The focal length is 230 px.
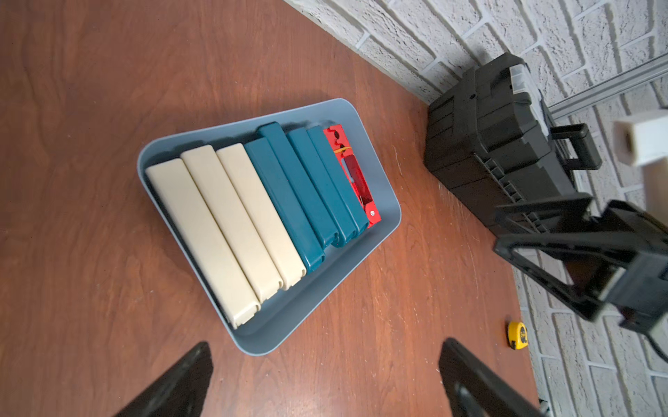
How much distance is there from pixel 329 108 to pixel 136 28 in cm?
21.9

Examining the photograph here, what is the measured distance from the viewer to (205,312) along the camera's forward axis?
8.47 inches

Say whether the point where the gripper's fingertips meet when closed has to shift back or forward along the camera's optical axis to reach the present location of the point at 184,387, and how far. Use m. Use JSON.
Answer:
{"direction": "back", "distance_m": 0.021}

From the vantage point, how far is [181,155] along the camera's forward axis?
0.197 m

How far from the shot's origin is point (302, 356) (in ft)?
0.853

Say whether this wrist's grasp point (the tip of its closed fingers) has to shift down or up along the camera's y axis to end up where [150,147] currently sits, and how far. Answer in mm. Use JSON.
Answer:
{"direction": "up", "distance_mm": 100}

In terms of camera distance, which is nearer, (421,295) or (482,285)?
(421,295)

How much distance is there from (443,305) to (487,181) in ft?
0.823

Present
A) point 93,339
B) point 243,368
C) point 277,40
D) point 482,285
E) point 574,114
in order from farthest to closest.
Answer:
point 574,114 → point 482,285 → point 277,40 → point 243,368 → point 93,339

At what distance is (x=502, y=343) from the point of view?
550mm

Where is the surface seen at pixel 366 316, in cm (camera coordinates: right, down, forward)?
(5.1, 13.3, 32.4)

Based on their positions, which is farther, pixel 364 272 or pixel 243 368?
pixel 364 272

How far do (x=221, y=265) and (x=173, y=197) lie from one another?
64 mm

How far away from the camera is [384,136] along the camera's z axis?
1.446 feet

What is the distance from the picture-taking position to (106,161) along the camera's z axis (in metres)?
0.199

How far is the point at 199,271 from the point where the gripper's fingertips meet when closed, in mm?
159

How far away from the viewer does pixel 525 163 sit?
0.425 m

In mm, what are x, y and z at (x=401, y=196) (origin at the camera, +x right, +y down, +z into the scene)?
(134, -30, 434)

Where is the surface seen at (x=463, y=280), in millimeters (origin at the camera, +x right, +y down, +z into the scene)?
(291, 135, 506)

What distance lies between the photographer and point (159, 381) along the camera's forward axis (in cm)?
7.1

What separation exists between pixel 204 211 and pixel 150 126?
4.04 inches

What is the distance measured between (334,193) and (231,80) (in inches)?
6.99

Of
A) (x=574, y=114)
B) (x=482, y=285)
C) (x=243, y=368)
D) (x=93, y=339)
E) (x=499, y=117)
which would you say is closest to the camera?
(x=93, y=339)

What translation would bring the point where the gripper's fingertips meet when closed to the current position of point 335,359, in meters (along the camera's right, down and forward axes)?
(0.008, 0.115, 0.188)

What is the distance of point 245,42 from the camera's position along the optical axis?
30.6 centimetres

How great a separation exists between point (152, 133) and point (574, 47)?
804 mm

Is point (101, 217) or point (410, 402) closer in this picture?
point (101, 217)
